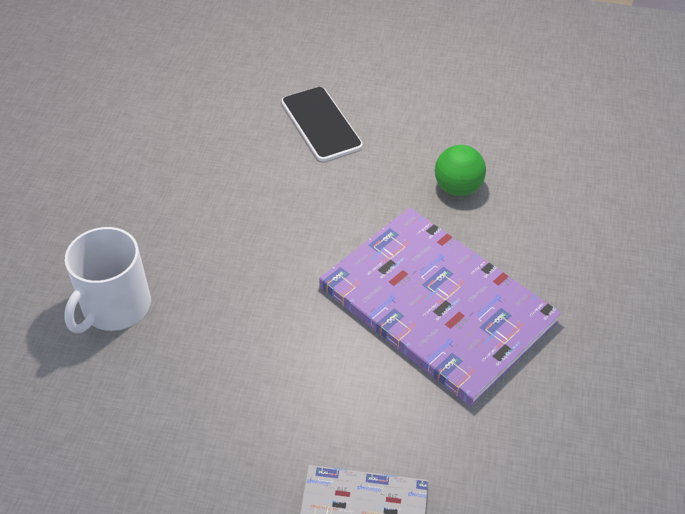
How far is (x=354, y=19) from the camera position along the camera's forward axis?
57.61 inches

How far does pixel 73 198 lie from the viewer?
1.212 m

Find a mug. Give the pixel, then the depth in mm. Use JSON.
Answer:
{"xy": [110, 295], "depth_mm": 1027}

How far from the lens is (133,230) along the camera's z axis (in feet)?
3.863

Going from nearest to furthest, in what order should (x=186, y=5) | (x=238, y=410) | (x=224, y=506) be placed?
1. (x=224, y=506)
2. (x=238, y=410)
3. (x=186, y=5)

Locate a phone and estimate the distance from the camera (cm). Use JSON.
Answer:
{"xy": [322, 123], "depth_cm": 129.5}

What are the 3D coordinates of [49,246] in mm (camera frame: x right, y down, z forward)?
(-369, -13, 1159)

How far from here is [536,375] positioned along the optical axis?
1.041 meters

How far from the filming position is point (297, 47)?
141.7 centimetres

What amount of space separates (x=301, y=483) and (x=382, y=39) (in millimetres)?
752

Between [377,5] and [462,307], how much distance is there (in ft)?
2.052

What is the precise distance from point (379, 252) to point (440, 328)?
5.24 inches

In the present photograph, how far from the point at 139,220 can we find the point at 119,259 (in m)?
0.102

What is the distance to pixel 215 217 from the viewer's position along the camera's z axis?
1192 millimetres

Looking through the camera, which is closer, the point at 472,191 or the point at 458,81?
the point at 472,191

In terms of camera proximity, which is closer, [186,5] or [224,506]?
[224,506]

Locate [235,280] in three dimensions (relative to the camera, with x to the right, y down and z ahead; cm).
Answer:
(-13.2, 2.8, 112.6)

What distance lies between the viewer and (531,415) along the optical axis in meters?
1.008

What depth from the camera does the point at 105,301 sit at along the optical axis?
1.034 metres
